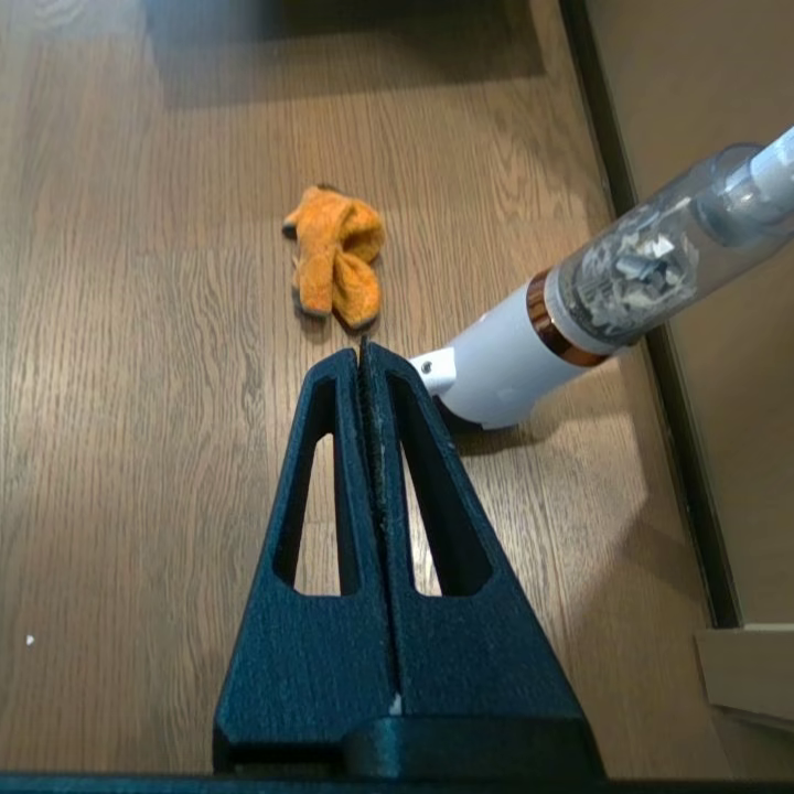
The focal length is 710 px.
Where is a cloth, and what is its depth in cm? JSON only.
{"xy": [336, 256], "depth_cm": 67.3}
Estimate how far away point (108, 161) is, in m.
0.79
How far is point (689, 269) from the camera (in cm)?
40.0
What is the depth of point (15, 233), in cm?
76.6
